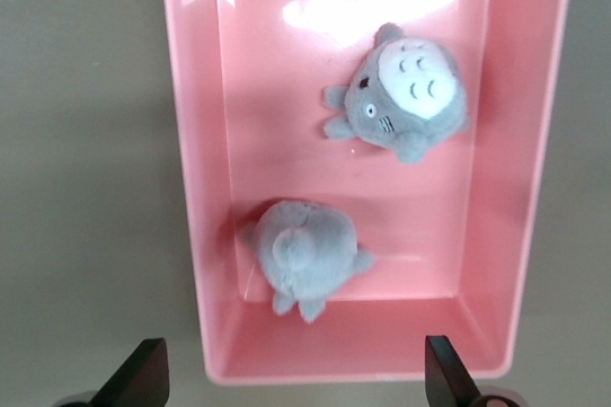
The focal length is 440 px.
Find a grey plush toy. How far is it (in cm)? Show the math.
Position in the image: (404, 104)
Opposite edges: (366, 140), (447, 51)
Apparent size = √((447 − 366)² + (140 − 51)²) = 120 px
Actual size ≈ 8.5 cm
Depth = focal length × actual size / apparent size = 440 × 8.5 / 120 = 31.2 cm
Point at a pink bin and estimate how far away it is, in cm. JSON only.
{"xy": [279, 8], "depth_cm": 34.6}
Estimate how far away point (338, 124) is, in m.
0.34
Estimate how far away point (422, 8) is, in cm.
34.8
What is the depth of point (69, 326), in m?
0.43
